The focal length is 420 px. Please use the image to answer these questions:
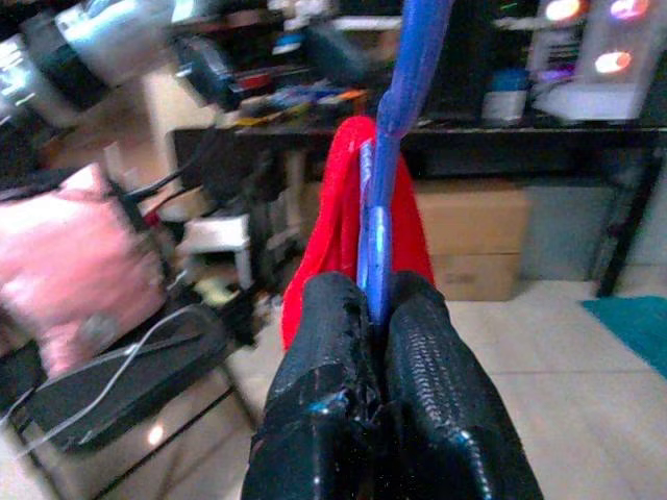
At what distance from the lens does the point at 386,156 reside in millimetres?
87

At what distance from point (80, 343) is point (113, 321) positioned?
0.230 feet

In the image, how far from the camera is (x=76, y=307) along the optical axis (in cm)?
83.0

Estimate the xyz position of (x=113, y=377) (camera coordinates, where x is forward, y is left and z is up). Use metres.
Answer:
(0.821, 0.440, -0.263)

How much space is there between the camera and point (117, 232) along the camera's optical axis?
35.12 inches

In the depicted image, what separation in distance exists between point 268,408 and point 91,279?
923 millimetres

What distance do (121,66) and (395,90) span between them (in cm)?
28.2

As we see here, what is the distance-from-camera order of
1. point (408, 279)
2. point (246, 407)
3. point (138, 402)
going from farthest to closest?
point (246, 407)
point (138, 402)
point (408, 279)

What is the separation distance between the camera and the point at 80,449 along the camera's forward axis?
28.24 inches

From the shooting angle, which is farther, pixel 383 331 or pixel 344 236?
pixel 344 236

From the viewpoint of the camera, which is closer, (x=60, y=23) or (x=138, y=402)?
(x=60, y=23)

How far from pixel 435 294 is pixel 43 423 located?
2.963 ft

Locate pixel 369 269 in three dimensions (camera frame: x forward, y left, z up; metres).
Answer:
(0.088, -0.007, -0.005)

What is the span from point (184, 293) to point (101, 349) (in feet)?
0.732

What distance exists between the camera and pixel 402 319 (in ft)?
0.247

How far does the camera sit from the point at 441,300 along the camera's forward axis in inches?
3.38

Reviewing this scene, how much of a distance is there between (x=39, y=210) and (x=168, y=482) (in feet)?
2.269

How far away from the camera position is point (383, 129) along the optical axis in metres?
0.085

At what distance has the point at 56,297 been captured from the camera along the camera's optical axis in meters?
0.810

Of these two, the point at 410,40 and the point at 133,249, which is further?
the point at 133,249

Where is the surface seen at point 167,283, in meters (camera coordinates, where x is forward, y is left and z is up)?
(1.028, 0.415, -0.098)

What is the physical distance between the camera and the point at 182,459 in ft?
3.431

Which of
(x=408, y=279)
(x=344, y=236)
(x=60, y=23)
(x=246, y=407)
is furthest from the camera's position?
(x=246, y=407)
